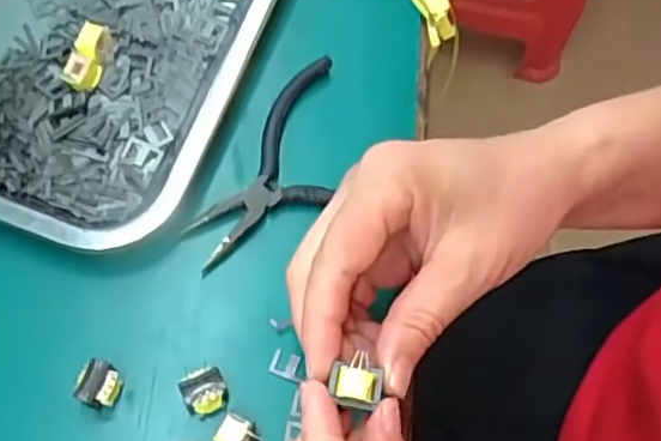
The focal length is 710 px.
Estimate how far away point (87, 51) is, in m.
0.35
